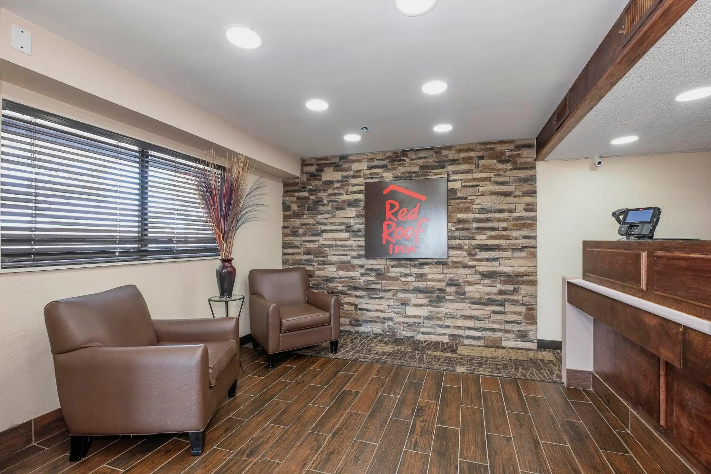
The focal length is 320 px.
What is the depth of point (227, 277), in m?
3.057
